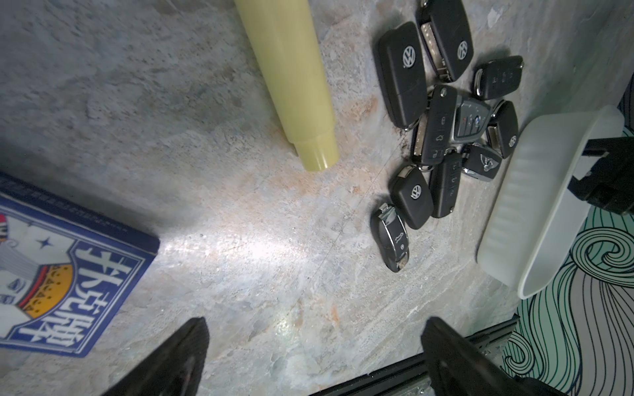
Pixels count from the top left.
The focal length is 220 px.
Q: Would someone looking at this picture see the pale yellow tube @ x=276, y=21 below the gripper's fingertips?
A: No.
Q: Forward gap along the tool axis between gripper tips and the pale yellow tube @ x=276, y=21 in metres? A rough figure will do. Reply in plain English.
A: 0.06 m or so.
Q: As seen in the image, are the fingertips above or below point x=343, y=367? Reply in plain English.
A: The fingertips appear above point x=343, y=367 in the image.
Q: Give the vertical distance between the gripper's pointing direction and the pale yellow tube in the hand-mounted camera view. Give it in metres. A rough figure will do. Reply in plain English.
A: A correction of 0.11 m up.
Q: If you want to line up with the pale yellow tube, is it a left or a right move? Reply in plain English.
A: Going by the photo, left.
